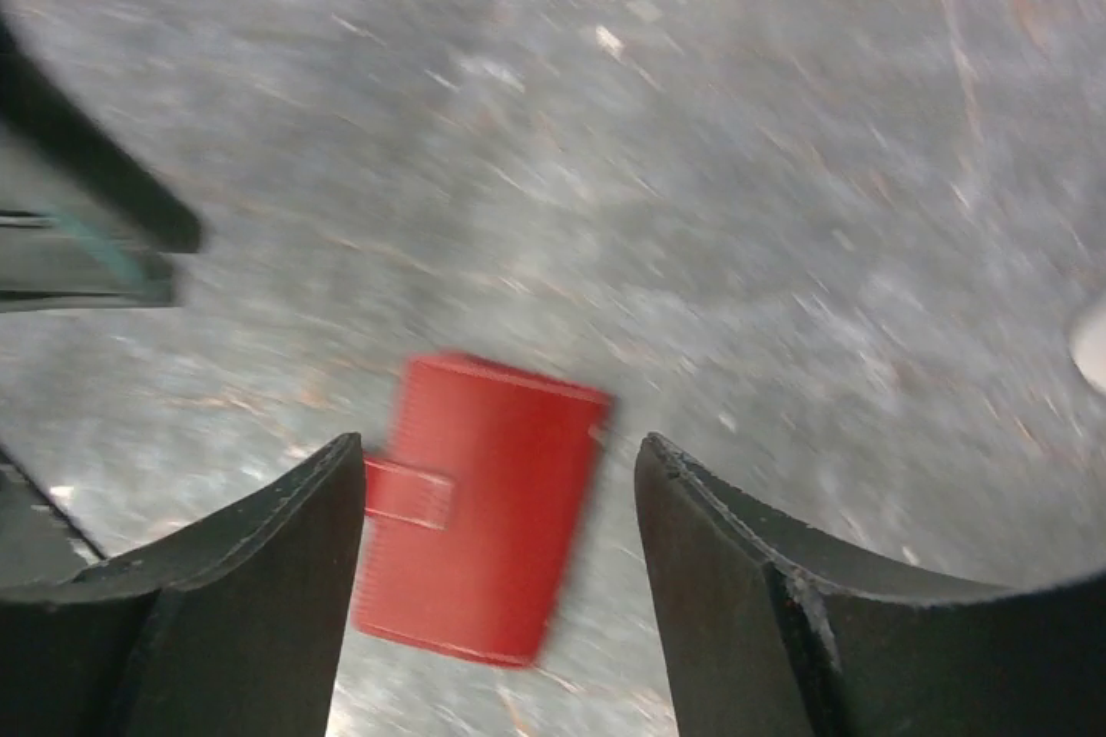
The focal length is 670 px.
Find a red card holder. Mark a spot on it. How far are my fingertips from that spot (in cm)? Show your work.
Where the fingertips would meet: pixel (499, 445), depth ≈ 15.0 cm
Red card holder: pixel (475, 484), depth ≈ 24.2 cm
Forward = object depth − fingertip depth = 24.2 − 15.0 = 9.2 cm
Right of the fingertips ≈ -1.0 cm
Down from the fingertips ≈ 2.5 cm
Total distance = √(forward² + right² + down²) = √(9.2² + (-1.0)² + 2.5²) = 9.6 cm
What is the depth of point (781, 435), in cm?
23.4
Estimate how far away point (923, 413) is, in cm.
22.0
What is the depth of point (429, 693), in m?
0.272
